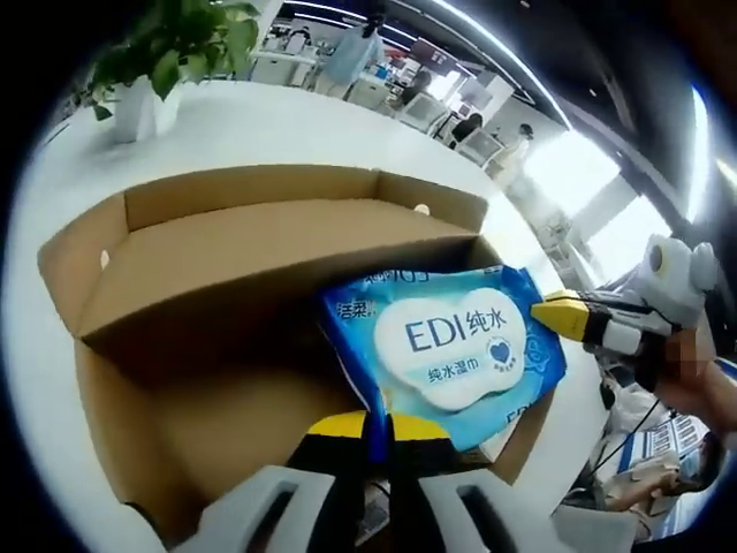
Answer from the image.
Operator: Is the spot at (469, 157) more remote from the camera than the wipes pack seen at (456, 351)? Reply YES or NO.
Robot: YES.
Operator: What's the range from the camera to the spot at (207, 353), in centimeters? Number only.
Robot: 11.3
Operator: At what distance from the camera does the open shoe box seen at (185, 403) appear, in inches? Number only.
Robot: 4.3
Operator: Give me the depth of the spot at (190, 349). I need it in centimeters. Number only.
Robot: 9.8
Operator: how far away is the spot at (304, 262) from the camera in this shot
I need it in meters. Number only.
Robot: 0.104
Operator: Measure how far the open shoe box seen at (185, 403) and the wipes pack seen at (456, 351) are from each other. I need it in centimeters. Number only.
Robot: 17.3
